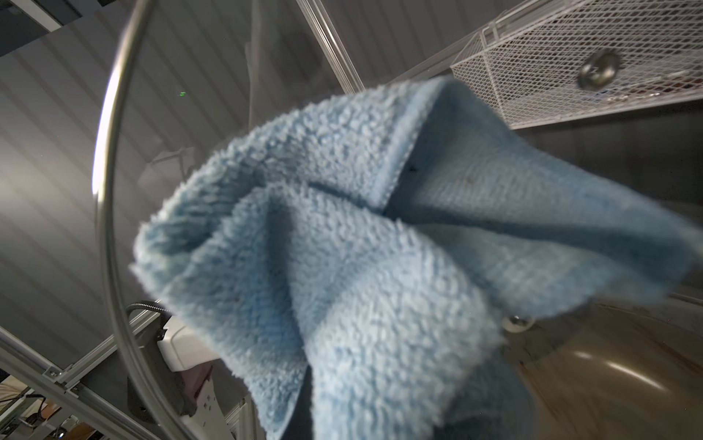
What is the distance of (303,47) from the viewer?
2.356 ft

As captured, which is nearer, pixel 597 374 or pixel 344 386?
pixel 344 386

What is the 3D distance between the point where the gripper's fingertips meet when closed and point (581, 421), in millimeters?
459

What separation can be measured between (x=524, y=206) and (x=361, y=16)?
68.6cm

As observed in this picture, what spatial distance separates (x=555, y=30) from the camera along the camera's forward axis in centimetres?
26.5

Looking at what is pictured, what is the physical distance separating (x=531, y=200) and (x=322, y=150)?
0.187ft

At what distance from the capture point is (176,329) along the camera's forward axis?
0.283 metres

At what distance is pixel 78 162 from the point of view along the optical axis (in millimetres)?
550

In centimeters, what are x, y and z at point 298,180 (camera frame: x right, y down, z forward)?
(-1.0, -0.8, 6.0)

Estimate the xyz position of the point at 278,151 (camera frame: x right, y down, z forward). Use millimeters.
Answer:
(-15, -14, 58)

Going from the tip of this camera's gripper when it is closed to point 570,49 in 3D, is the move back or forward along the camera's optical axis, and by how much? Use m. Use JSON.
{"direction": "forward", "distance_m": 0.166}

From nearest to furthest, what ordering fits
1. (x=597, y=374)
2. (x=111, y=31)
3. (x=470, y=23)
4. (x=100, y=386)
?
(x=597, y=374) < (x=470, y=23) < (x=111, y=31) < (x=100, y=386)

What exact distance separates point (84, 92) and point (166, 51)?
192 mm

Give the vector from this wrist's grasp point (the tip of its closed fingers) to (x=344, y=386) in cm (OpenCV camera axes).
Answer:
(0.0, -1.7, -4.4)

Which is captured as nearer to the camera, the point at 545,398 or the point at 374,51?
the point at 545,398

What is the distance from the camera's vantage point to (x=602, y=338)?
0.360 m

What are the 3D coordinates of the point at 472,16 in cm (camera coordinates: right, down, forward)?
(21.9, -30.6, 40.5)

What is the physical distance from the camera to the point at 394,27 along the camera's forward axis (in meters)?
0.538

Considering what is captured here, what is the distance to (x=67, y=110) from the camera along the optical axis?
535 millimetres

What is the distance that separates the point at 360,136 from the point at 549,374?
524 mm

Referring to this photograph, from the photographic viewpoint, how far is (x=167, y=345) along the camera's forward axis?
0.274 m

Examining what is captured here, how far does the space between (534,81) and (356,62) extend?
516mm

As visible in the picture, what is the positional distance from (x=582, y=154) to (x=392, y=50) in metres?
0.423

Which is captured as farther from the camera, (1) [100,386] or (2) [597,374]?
(1) [100,386]

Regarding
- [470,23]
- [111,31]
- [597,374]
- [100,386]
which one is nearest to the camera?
[597,374]

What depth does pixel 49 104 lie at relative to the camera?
1.717 ft

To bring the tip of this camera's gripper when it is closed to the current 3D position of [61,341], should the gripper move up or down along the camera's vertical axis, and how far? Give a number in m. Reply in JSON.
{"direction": "down", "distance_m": 0.221}
